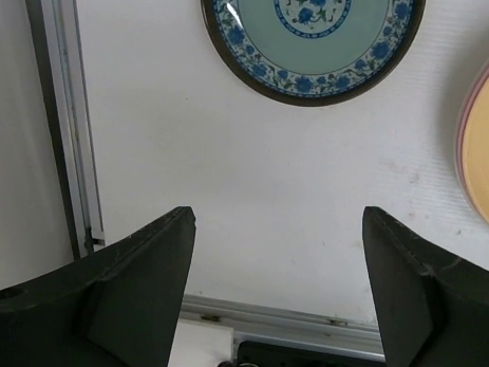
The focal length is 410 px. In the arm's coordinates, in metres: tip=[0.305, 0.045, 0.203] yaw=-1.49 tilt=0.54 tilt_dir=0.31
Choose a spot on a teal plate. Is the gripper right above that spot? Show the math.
Teal plate: at (313, 0)
Where the gripper would land: (313, 111)
Offset right in the picture: about -0.002 m
Offset up in the picture: about 0.075 m
Picture right, in the arm's axes = (cos(yaw), sin(yaw)) = (cos(-1.49), sin(-1.49)) = (0.081, -0.997)
Picture up, in the arm's axes = (-sin(yaw), cos(yaw)) = (0.997, 0.081)
Move = offset right * picture right + offset up * picture up = -0.002 * (0.081, -0.997) + 0.075 * (0.997, 0.081) = (0.075, 0.008) m
Goal = tip + move = (0.305, 0.045) + (0.075, 0.008) = (0.380, 0.053) m
Length of the move = sqrt(0.075^2 + 0.008^2) = 0.075 m
Lined up (within 0.02 m)? 0.075 >= 0.02, so no
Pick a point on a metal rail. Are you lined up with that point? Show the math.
Metal rail: at (56, 78)
Where the gripper would land: (313, 111)
Offset right in the picture: about -0.227 m
Offset up in the picture: about 0.016 m
Picture right, in the arm's axes = (cos(yaw), sin(yaw)) = (cos(-1.49), sin(-1.49)) = (0.081, -0.997)
Picture up, in the arm's axes = (-sin(yaw), cos(yaw)) = (0.997, 0.081)
Move = offset right * picture right + offset up * picture up = -0.227 * (0.081, -0.997) + 0.016 * (0.997, 0.081) = (-0.002, 0.228) m
Goal = tip + move = (0.305, 0.045) + (-0.002, 0.228) = (0.303, 0.273) m
Length of the move = sqrt((-0.002)^2 + 0.228^2) = 0.228 m
Lined up (within 0.02 m)? 0.228 >= 0.02, so no
